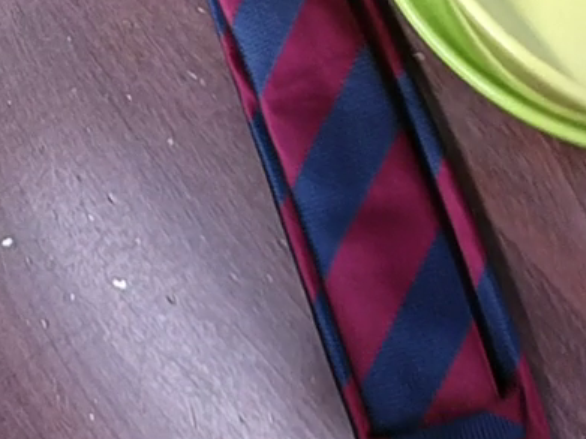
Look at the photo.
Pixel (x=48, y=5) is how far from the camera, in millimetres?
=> 168 mm
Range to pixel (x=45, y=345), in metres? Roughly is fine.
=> 0.16 m
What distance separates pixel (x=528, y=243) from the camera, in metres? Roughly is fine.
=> 0.14 m
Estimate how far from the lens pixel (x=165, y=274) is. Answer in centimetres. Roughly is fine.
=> 15 cm
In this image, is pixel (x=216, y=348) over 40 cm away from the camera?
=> No
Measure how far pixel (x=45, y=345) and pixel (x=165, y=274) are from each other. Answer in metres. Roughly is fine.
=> 0.05 m
